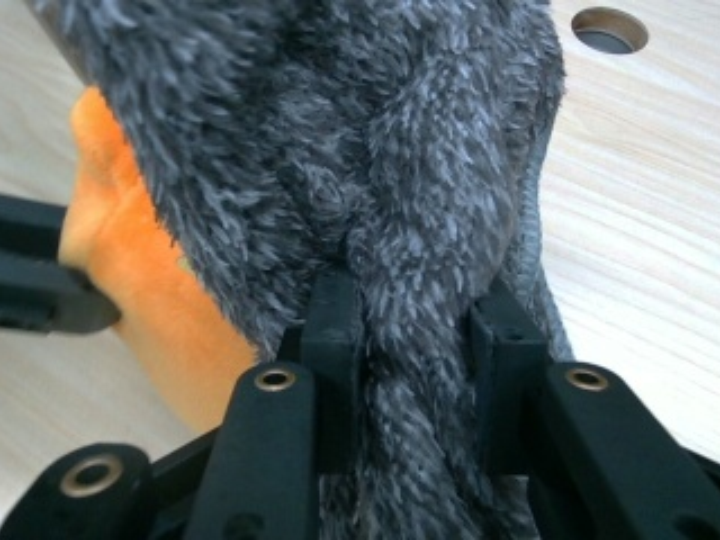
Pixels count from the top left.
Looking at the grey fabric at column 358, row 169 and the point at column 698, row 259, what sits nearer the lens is the grey fabric at column 358, row 169.
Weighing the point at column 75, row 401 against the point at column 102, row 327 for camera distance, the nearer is the point at column 102, row 327.
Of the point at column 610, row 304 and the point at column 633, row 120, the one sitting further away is the point at column 633, row 120.
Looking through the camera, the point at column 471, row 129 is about 91 millimeters away.
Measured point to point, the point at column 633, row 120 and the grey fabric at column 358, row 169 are 252 millimeters apart.
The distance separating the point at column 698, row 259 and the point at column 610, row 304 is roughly 55 millimeters.
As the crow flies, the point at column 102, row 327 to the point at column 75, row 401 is 81 millimeters.
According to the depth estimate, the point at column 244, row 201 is 90 millimeters from the camera.
